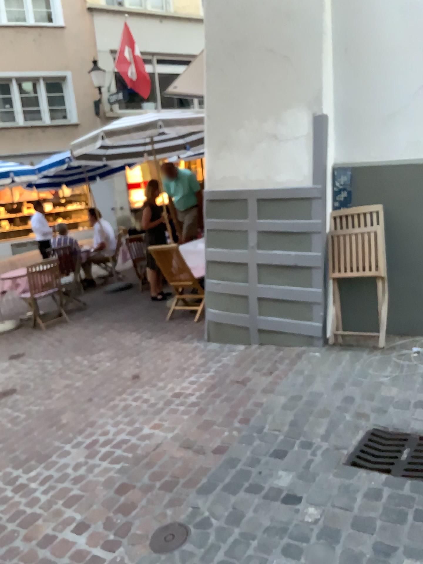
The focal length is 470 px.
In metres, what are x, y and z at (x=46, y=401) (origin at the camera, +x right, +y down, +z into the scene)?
(-1.32, 1.00, 3.81)

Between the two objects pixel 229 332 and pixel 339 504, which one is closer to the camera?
pixel 339 504

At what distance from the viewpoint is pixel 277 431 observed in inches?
104

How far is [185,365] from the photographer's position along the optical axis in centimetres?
394

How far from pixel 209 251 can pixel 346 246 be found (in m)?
1.23

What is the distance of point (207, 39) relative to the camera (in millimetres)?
3885

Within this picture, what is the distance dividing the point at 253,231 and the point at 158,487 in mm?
2201

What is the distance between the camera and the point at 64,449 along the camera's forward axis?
2.98 m

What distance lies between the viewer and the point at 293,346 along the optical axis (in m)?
3.93

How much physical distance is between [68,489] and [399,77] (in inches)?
131

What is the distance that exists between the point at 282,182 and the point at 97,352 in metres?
2.49

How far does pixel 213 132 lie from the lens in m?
4.03

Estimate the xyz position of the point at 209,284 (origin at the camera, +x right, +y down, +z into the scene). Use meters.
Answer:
(-0.01, 0.08, 4.30)

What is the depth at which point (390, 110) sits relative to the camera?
3342 mm

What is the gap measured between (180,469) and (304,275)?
1.86 m

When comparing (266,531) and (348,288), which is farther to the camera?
(348,288)

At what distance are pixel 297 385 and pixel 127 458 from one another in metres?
1.18

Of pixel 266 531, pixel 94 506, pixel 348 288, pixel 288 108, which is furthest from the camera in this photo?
pixel 348 288

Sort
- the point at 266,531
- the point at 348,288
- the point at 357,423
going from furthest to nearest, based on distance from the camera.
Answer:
the point at 348,288 → the point at 357,423 → the point at 266,531

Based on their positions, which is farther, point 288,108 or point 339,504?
point 288,108

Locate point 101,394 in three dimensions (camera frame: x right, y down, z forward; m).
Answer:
(-0.85, 0.93, 3.71)

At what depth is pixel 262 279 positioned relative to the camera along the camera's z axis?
13.1ft

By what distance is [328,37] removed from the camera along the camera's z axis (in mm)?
3412
